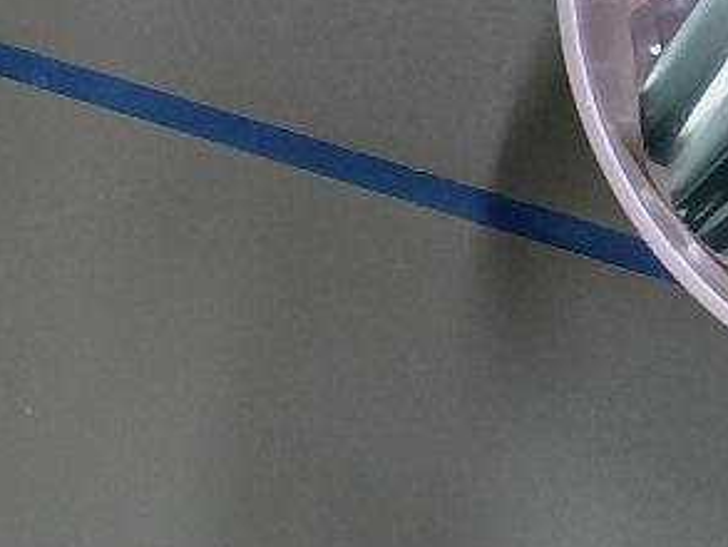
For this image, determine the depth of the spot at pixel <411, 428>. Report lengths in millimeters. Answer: Maybe 348mm.
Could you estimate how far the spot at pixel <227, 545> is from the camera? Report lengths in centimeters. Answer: 35.8cm, roughly.
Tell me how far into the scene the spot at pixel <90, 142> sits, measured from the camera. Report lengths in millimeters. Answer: About 364mm from the camera.
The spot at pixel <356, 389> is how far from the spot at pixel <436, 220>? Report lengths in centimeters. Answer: About 5.7cm, straight-line.
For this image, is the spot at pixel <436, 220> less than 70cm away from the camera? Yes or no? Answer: Yes.
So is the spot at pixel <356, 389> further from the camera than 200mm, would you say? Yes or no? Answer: Yes.
